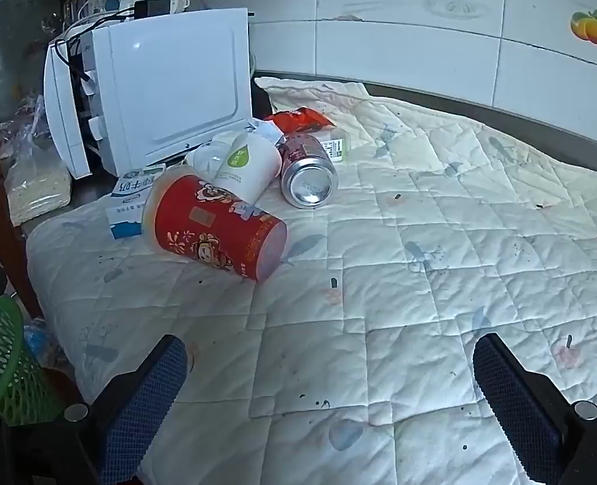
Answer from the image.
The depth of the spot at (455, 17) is 407 mm.
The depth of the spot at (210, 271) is 329 mm.
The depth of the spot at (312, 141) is 446 mm.
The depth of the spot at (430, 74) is 483 mm.
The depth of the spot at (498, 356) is 86 mm.
